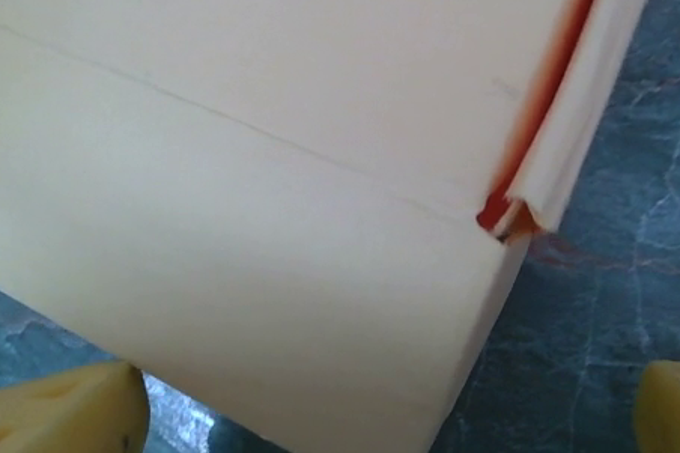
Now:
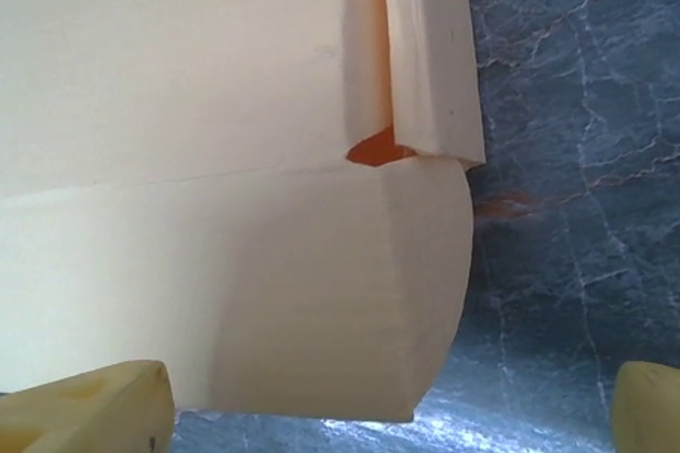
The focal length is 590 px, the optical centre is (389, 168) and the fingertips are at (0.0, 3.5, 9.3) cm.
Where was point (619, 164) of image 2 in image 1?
[677, 254]
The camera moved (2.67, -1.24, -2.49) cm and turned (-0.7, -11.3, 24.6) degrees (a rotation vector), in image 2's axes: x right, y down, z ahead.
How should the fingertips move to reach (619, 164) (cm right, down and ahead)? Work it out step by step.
Same point in image 1: (677, 254)
Lens distortion: small
With the camera's turn undone = (677, 254) rotated by (0.7, 11.3, -24.6) degrees = (845, 86)
Parallax in x = 845 − 619 = 226 px
Pixels from centre = 845 − 389 = 456 px
Depth = (focal length × move right − pixels from centre × move ahead) ÷ parallax = (590 × 2.67 − 456 × (-2.49)) ÷ 226 = (1575.3 − (-1135.44)) ÷ 226 = 2710.74 ÷ 226 = 12.0 cm
Right of the camera = (x − centre x) × depth ÷ focal length = (619 − 389) × 12.0 ÷ 590 = 4.7 cm
Down from the camera = (y − centre y) × depth ÷ focal length = (164 − 168) × 12.0 ÷ 590 = -0.1 cm
Offset = (right, down, depth) − fingertips = (4.7, -0.1, 12.0) − (0.0, 3.5, 9.3) = (4.7, -3.6, 2.7) cm
If I closed now, would that point be between the fingertips? no
